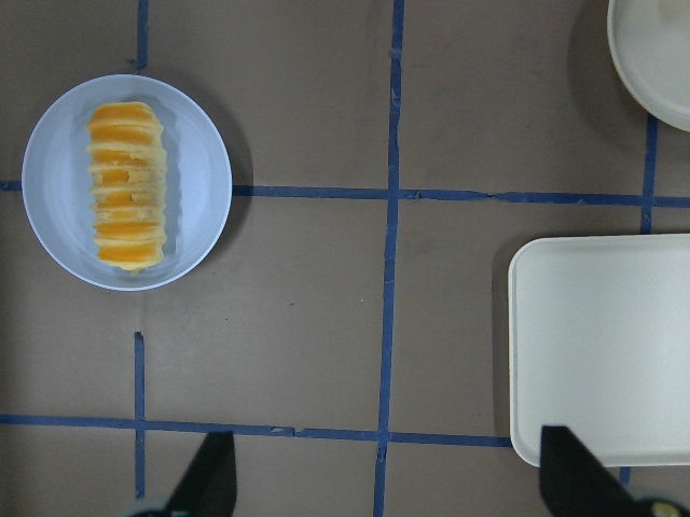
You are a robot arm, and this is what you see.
Input: Find the depth of point x=665, y=387. Answer in cm. Answer in JSON.
Output: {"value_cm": 47.4}
Input: Find the depth of point x=58, y=427. Answer in cm. Answer in JSON.
Output: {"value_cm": 50.9}
Input: Find the depth of point x=666, y=128. Answer in cm. Answer in JSON.
Output: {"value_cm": 45.9}
Input: Find the depth of point x=171, y=199. Answer in cm. Answer in JSON.
Output: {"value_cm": 48.3}
Input: Find the depth of point x=45, y=319. Answer in cm. Answer in JSON.
Output: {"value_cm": 50.2}
Input: Find the depth of point x=475, y=345. Answer in cm. Answer in JSON.
Output: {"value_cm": 48.3}
Input: So how far away from us is point x=116, y=156 in this picture (cm)? Answer in JSON.
Output: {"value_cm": 43.9}
